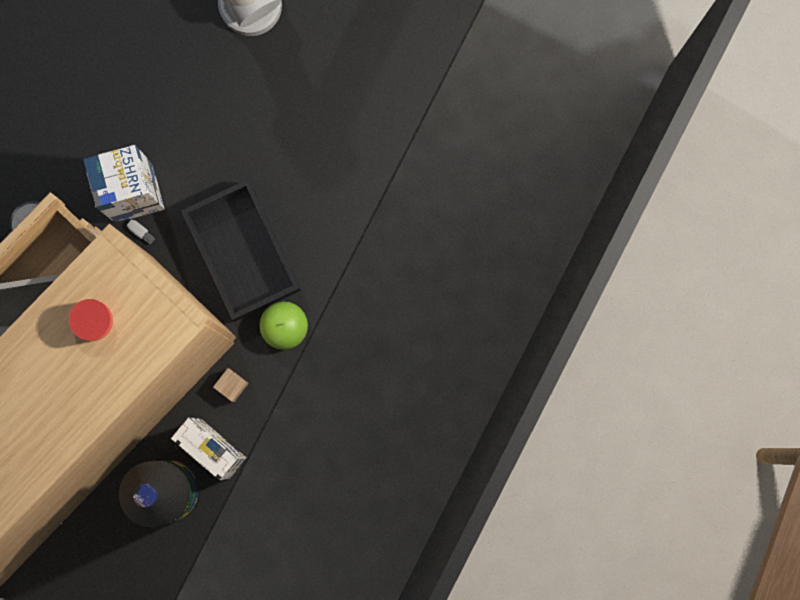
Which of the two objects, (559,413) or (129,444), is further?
(559,413)

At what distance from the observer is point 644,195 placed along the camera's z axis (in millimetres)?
2671

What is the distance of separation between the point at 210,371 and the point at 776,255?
1165 mm

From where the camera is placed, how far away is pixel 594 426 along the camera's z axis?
147.70 inches

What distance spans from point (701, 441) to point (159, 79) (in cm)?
121.6

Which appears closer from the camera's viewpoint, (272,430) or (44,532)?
(44,532)

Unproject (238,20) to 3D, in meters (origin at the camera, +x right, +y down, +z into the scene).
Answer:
(-0.229, -0.396, 3.031)

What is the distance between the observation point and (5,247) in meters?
2.680

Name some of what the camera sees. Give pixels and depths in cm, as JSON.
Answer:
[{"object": "cylinder", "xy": [91, 320], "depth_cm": 263.1}, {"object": "cube", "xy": [231, 385], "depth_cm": 307.2}]

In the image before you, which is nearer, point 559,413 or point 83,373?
point 83,373

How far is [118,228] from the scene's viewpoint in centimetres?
312.2

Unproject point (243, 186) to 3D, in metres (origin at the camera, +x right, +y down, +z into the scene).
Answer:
(-0.225, -0.163, 3.073)

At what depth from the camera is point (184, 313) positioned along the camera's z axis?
8.716ft

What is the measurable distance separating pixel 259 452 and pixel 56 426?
1.122 meters

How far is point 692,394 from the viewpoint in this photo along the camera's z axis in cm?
375.5

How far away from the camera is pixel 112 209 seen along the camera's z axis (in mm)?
2981

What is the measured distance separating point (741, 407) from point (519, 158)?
587 mm

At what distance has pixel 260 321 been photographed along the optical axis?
3.074 meters
